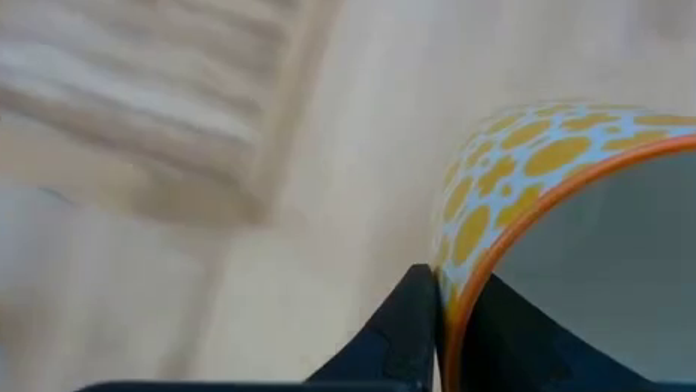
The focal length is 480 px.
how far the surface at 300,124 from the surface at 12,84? Between the surface at 300,124 and the surface at 12,84, the distance is 19.9 centimetres.
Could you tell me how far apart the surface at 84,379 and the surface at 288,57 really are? The real-world distance between the surface at 84,379 and the surface at 288,57 is approximately 25.8 centimetres.
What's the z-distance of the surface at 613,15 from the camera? The distance from the camera to the surface at 613,15 is 34.5 centimetres.
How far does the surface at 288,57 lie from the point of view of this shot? The image puts the surface at 288,57 at a depth of 34.7 centimetres.
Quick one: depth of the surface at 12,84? The distance between the camera and the surface at 12,84 comes out to 35.8 centimetres.
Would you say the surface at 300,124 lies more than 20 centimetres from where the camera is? Yes.
